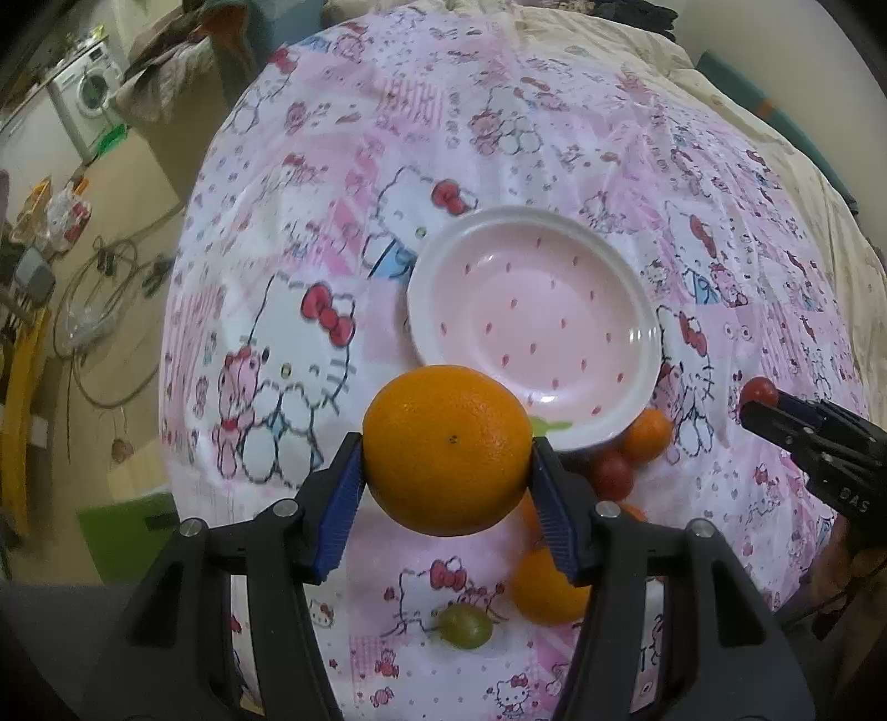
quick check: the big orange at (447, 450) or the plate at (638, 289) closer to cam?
big orange
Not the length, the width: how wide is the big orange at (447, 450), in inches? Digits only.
2.2
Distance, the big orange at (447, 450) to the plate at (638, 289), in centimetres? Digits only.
24.2
